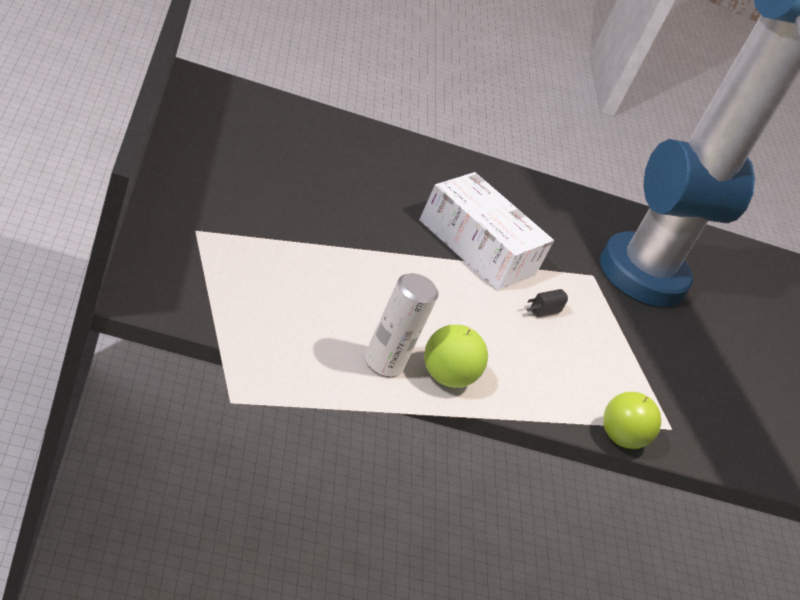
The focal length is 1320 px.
**What distance is the plug @ (548, 302) from the camera at? (in metres)**
1.84m

**Depth comparison between the box @ (486, 230) and the can @ (401, 324): which is farther?**
the box

**I need to know which of the spot at (746, 100) and the spot at (765, 260) is farther from the camera.**
the spot at (765, 260)

**Is it the spot at (617, 252) or the spot at (457, 327) that's closer to the camera?**
the spot at (457, 327)

**What depth does the camera see the spot at (654, 244) at? (in metres)**
1.95m

**Let me know the depth of the spot at (302, 52). (in metres)**
3.63m

**Estimate depth: the spot at (409, 336). (in metres)**
1.61m

